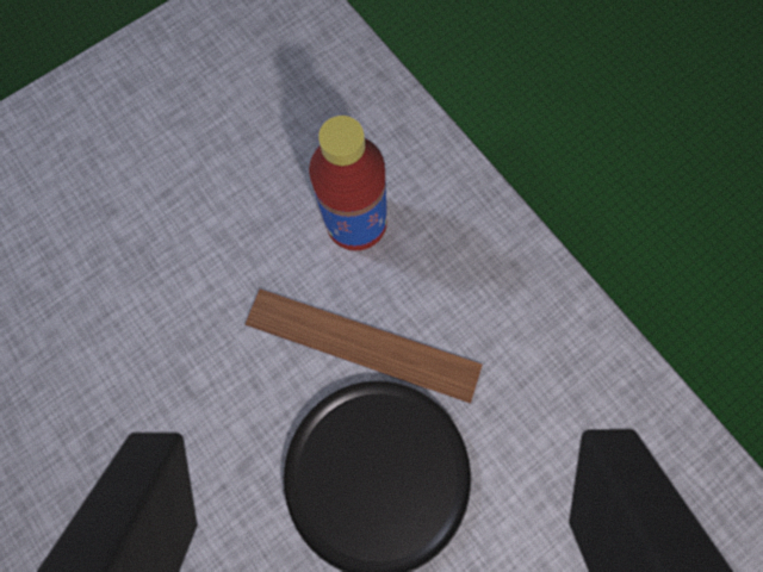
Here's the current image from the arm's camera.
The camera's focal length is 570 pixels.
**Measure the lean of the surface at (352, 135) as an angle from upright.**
90 degrees.

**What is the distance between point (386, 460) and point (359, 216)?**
20 cm.

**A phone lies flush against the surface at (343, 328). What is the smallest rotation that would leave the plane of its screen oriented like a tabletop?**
0 degrees.

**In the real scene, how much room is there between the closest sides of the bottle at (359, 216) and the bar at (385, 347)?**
6 cm.

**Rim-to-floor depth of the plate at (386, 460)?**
1 cm.

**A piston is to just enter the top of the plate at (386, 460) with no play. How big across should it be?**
15 cm.

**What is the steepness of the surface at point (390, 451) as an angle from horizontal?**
0 degrees.

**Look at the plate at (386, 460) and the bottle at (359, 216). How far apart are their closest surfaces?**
12 cm.

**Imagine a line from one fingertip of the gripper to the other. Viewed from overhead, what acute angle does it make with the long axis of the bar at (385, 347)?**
20 degrees.

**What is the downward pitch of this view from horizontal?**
75 degrees.

